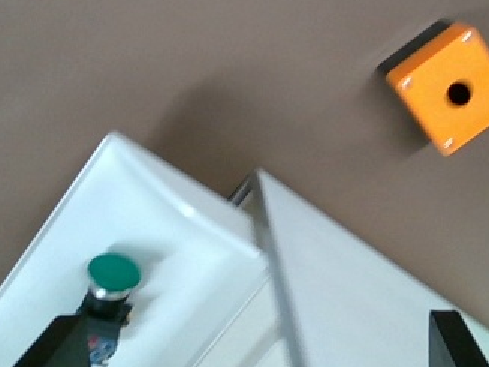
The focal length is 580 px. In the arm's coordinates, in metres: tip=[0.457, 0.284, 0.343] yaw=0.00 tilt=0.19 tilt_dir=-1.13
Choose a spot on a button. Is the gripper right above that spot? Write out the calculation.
Button: at (111, 274)
Spot straight below the gripper: (245, 68)
Gap right in the picture ~ -0.101 m
Gap up in the picture ~ -0.122 m
Picture right, in the arm's axes = (cos(yaw), sin(yaw)) = (cos(0.00), sin(0.00)) = (1.000, 0.000)
Picture up, in the arm's axes = (-sin(yaw), cos(yaw)) = (0.000, 1.000)
Move = gap right * picture right + gap up * picture up = -0.101 * (1.000, 0.000) + (-0.122) * (0.000, 1.000) = (-0.101, -0.122) m
Target = tip + move = (0.457, 0.284) + (-0.101, -0.122) = (0.356, 0.162) m
Distance to move = sqrt((-0.101)**2 + (-0.122)**2) = 0.158 m
Lined up (within 0.02 m)? 0.158 >= 0.02, so no
